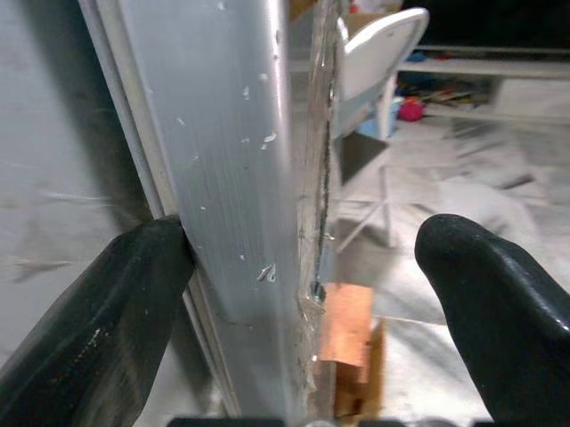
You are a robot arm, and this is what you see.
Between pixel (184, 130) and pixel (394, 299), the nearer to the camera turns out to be pixel (184, 130).
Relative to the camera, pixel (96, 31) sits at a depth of 6.9 centimetres.
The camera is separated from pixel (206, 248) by 9.1 centimetres.
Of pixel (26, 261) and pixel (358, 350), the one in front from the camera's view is pixel (26, 261).
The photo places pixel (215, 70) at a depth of 6.6 centimetres.
